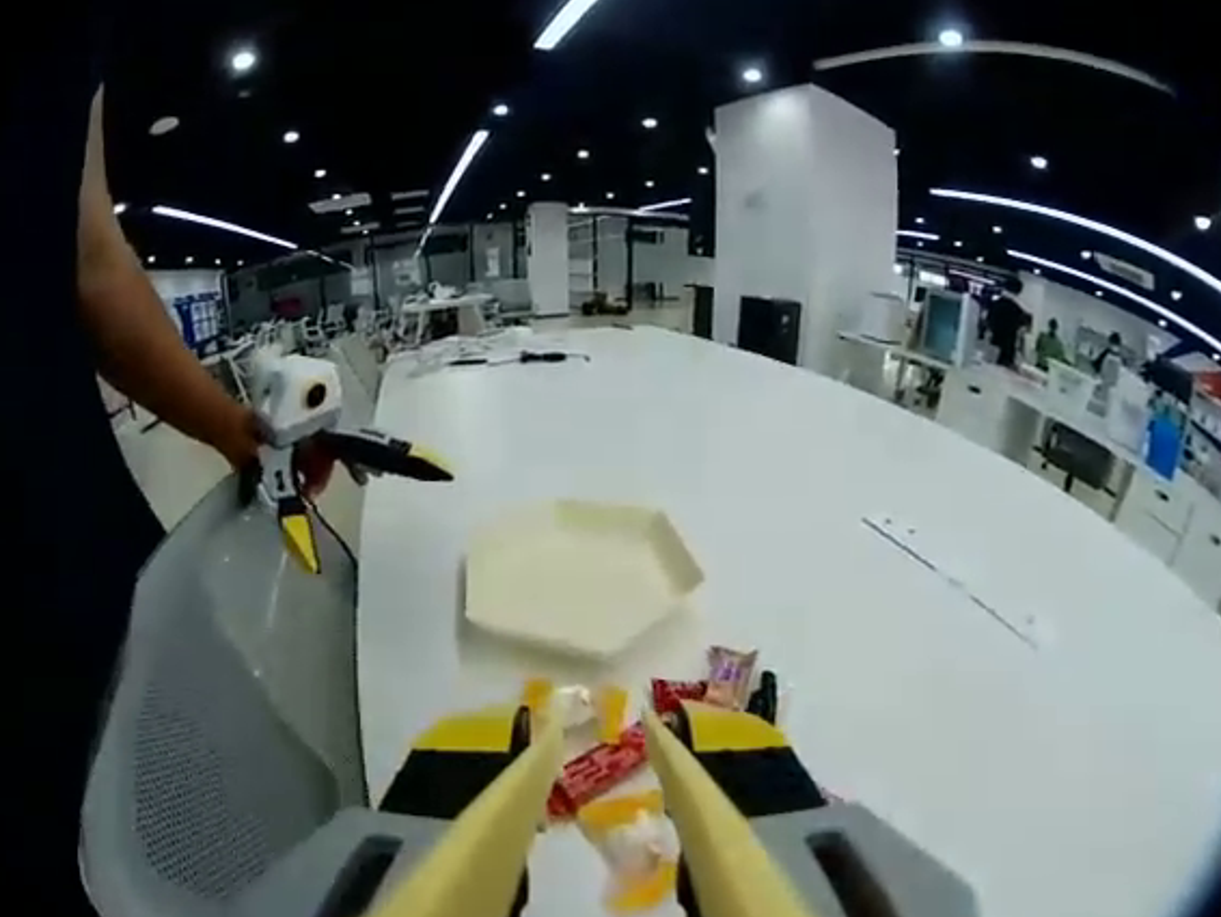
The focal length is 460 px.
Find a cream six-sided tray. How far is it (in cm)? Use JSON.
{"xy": [574, 579], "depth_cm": 42.0}
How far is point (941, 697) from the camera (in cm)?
27.3
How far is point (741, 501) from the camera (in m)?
0.554
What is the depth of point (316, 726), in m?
0.267
